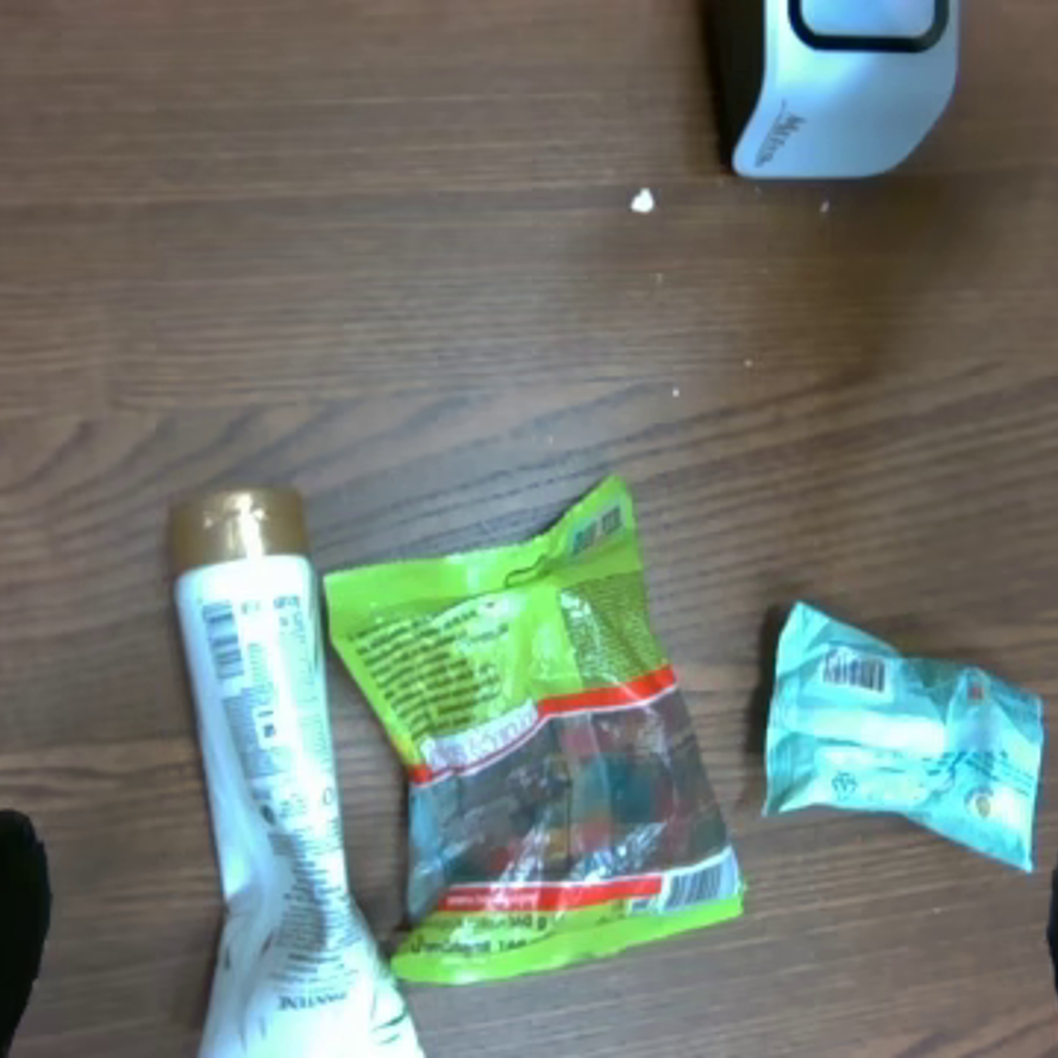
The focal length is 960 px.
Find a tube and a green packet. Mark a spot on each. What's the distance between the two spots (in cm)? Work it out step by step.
Tube: at (307, 997), depth ≈ 29.9 cm
Green packet: at (574, 865), depth ≈ 34.4 cm
Difference across the image ≈ 9.0 cm
Depth difference = 34.4 − 29.9 = 4.5 cm
Total distance = √(difference across the image² + depth difference²) = √(9.0² + 4.5²) = 10.1 cm
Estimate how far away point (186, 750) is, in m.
0.353
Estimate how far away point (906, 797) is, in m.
0.362
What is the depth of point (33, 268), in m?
0.372
